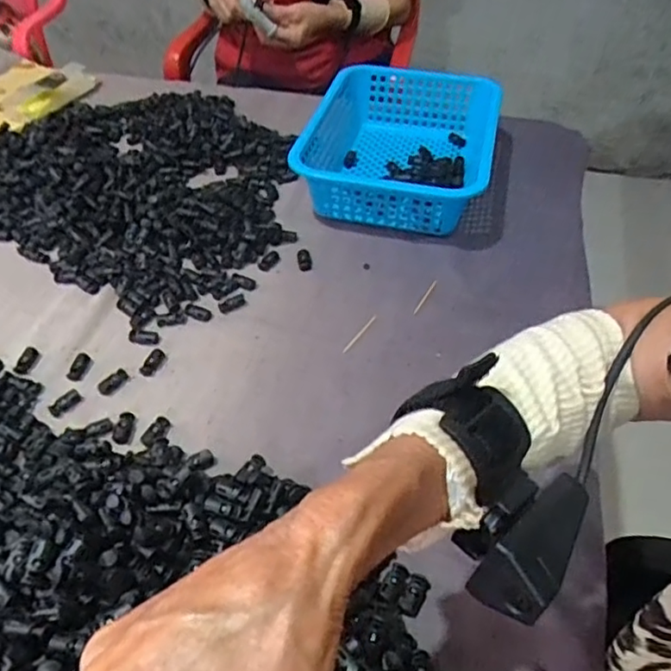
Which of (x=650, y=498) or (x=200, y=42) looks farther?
(x=200, y=42)

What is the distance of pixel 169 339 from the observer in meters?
0.588

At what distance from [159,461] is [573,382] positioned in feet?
1.044

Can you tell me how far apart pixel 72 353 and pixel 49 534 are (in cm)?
20.6

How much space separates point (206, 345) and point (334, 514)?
401 mm

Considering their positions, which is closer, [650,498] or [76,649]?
[76,649]

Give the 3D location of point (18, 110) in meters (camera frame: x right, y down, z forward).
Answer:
(-0.460, -0.326, 0.884)

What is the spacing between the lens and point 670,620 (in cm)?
32.3

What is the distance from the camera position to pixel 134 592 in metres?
0.390

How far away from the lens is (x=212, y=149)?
81.4 cm

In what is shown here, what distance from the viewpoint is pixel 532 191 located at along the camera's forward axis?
775mm

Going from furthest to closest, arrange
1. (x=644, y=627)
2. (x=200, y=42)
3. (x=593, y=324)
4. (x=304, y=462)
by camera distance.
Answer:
(x=200, y=42)
(x=304, y=462)
(x=644, y=627)
(x=593, y=324)

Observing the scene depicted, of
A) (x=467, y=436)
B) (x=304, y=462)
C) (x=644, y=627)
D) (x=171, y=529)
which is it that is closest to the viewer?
(x=467, y=436)

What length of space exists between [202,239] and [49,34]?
172.4 centimetres

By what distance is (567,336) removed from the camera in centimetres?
30.8

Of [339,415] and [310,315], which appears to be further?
[310,315]

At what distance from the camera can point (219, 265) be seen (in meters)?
0.663

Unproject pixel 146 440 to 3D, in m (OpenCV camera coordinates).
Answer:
(-0.156, 0.086, 0.502)

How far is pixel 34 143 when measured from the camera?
790 millimetres

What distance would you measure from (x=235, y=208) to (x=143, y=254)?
11.7 cm

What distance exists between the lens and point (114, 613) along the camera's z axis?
37.4 centimetres

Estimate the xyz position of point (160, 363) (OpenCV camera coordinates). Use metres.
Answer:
(-0.162, 0.026, 0.567)

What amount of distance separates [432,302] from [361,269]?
0.092 metres
